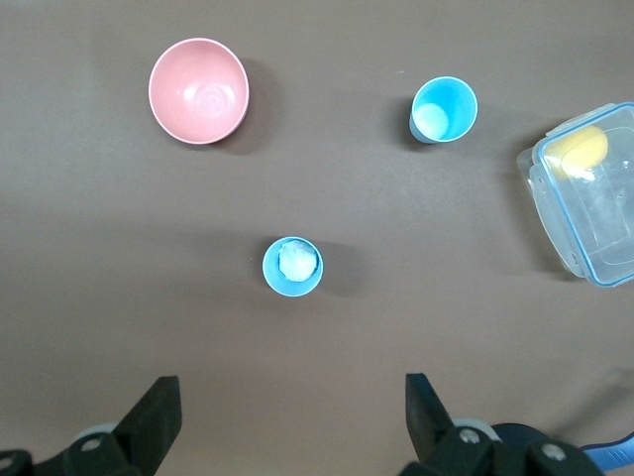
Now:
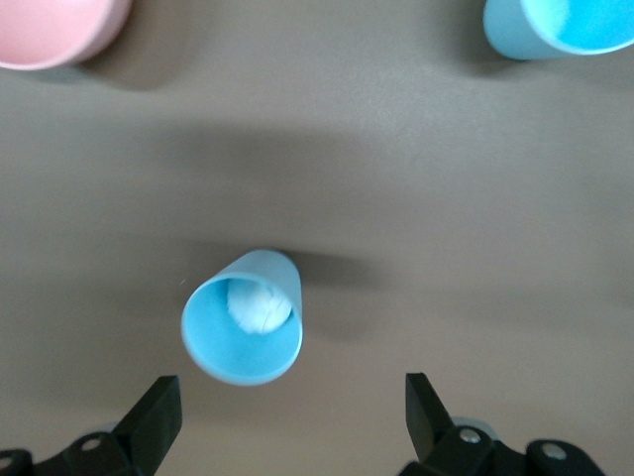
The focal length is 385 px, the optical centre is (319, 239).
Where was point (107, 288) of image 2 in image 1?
[206, 263]
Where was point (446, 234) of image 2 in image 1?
[398, 231]
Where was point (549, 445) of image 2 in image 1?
on the gripper
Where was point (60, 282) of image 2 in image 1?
[179, 260]
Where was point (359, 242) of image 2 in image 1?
[351, 235]
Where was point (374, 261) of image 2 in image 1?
[360, 246]
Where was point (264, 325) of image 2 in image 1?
[300, 276]
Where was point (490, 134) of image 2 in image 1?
[417, 178]
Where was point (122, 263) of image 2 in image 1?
[217, 248]
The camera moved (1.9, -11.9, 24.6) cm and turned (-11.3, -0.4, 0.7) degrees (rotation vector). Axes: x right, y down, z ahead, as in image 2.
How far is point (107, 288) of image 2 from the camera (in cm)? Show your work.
Same point in image 1: (206, 263)
Lens distortion: small
Corrected for the turn = (206, 263) rotated by (11.3, 0.4, -0.7) degrees = (208, 188)
Shift in x = 208 - 107 = 101 px
Pixels from centre = 208 - 319 = -111 px
Depth = (focal length * move right - pixels from centre * move ahead) / shift = (385 * 1.9 - (-111) * 24.6) / 101 = (731.5 - (-2730.6)) / 101 = 3462.1 / 101 = 34.3 cm
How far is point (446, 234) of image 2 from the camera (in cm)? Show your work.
Same point in image 1: (398, 231)
Lens distortion: small
Corrected for the turn = (398, 231) rotated by (11.3, 0.4, -0.7) degrees = (402, 153)
Shift in y = 153 - 234 = -81 px
Pixels from centre = 153 - 239 = -86 px
Depth = (focal length * move down - pixels from centre * move ahead) / shift = (385 * (-11.9) - (-86) * 24.6) / (-81) = (-4581.5 - (-2115.6)) / (-81) = -2465.9 / (-81) = 30.4 cm
